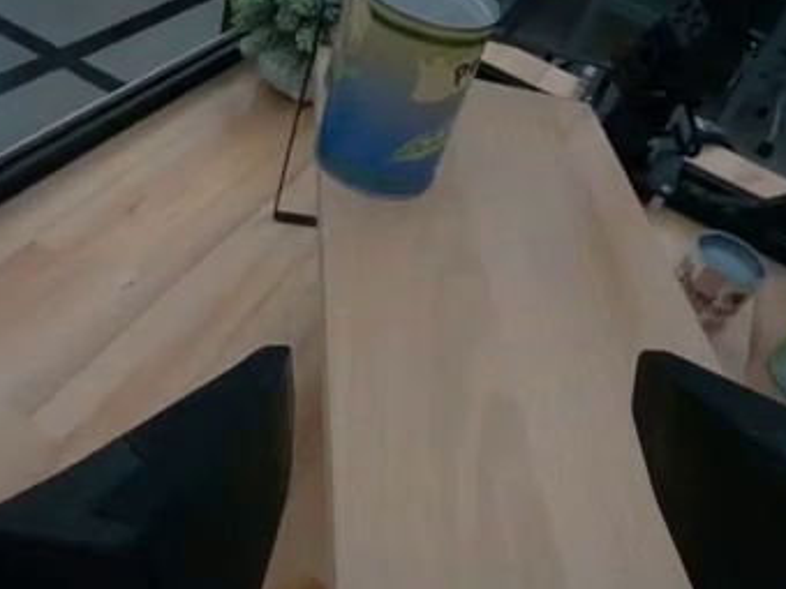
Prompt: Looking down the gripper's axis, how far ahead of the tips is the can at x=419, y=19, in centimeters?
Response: Estimated 24.4 centimeters.

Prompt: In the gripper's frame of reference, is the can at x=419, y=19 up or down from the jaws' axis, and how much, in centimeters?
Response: Move 4.4 centimeters up.

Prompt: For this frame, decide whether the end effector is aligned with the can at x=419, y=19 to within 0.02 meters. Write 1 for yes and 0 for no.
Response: 0

